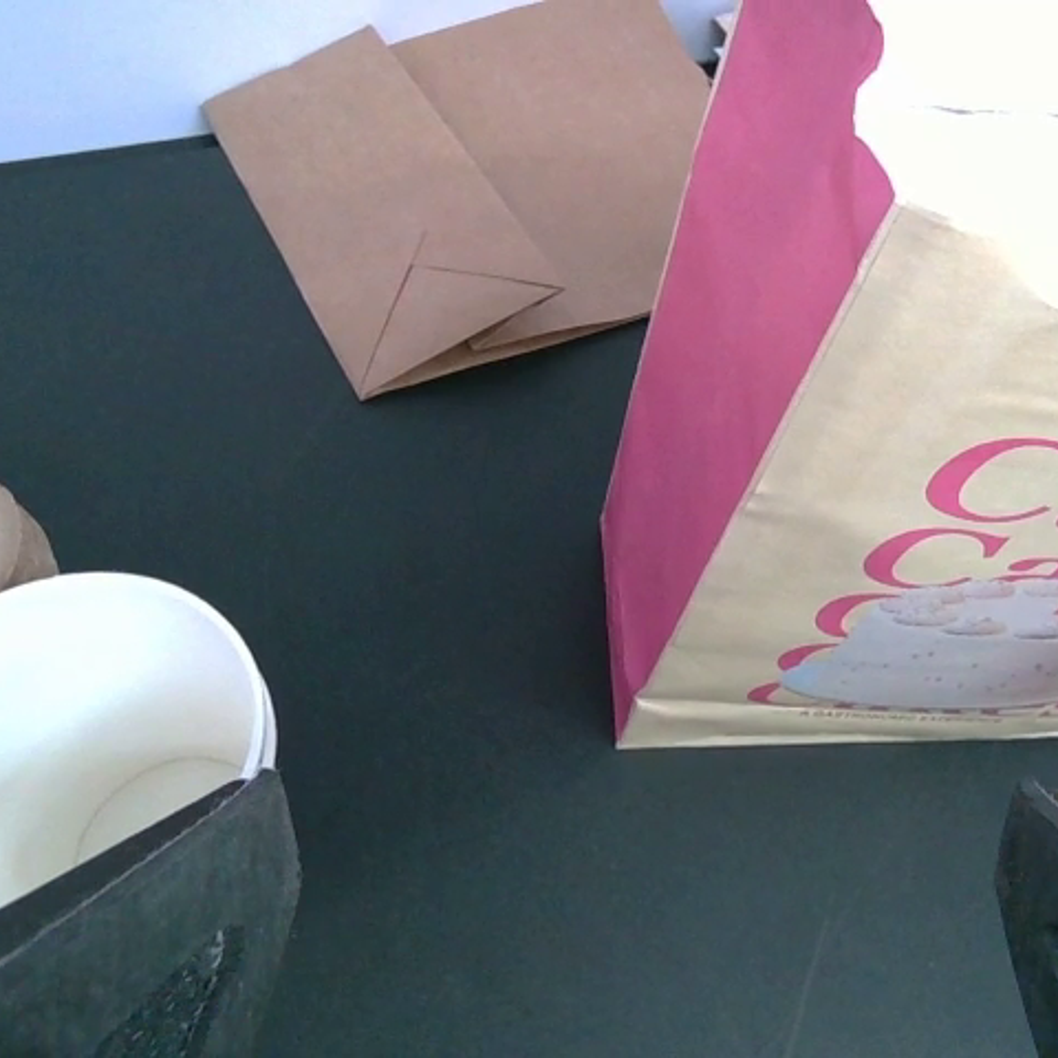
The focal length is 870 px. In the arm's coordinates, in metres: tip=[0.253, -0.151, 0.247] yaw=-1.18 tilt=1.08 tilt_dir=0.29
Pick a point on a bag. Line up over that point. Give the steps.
Bag: pixel (913, 424)
Going straight down, the gripper lands at: (519, 1046)
Offset right in the picture: about 0.052 m
Offset up in the picture: about 0.084 m
Picture right, in the arm's axes = (cos(yaw), sin(yaw)) = (cos(-1.18), sin(-1.18)) = (0.381, -0.925)
Picture up, in the arm's axes = (-sin(yaw), cos(yaw)) = (0.925, 0.381)
Move = offset right * picture right + offset up * picture up = 0.052 * (0.381, -0.925) + 0.084 * (0.925, 0.381) = (0.098, -0.016) m
Goal = tip + move = (0.253, -0.151) + (0.098, -0.016) = (0.351, -0.167) m
Distance to move = sqrt(0.098^2 + (-0.016)^2) = 0.099 m
Lined up before moving (within 0.02 m)? 0.099 >= 0.02, so no
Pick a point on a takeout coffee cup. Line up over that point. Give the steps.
Takeout coffee cup: pixel (100, 699)
Going straight down, the gripper lands at: (519, 1046)
Offset right in the picture: about -0.134 m
Offset up in the picture: about 0.077 m
Picture right, in the arm's axes = (cos(yaw), sin(yaw)) = (cos(-1.18), sin(-1.18)) = (0.381, -0.925)
Picture up, in the arm's axes = (-sin(yaw), cos(yaw)) = (0.925, 0.381)
Move = offset right * picture right + offset up * picture up = -0.134 * (0.381, -0.925) + 0.077 * (0.925, 0.381) = (0.020, 0.153) m
Goal = tip + move = (0.253, -0.151) + (0.020, 0.153) = (0.273, 0.002) m
Distance to move = sqrt(0.020^2 + 0.153^2) = 0.154 m
Lined up before moving (within 0.02 m)? 0.154 >= 0.02, so no
